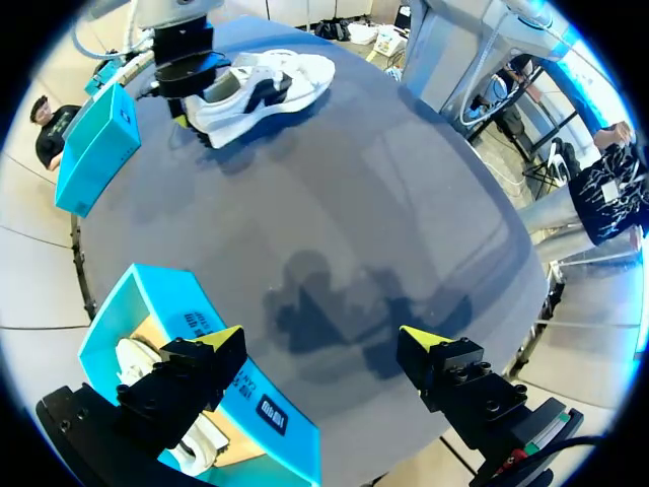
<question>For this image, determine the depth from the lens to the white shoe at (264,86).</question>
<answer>0.255m.</answer>
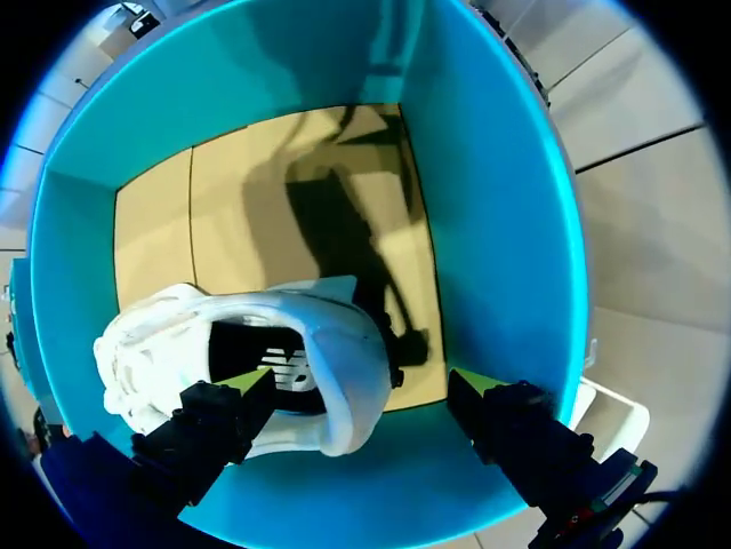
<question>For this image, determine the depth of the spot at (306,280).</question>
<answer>0.187m.</answer>
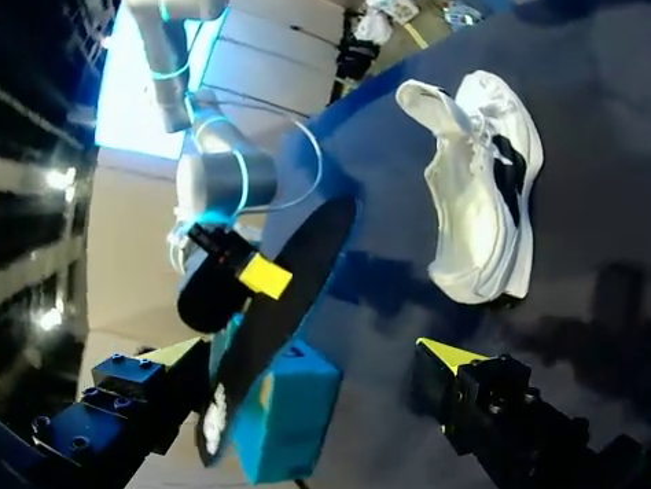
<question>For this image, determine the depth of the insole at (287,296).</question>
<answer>0.200m.</answer>
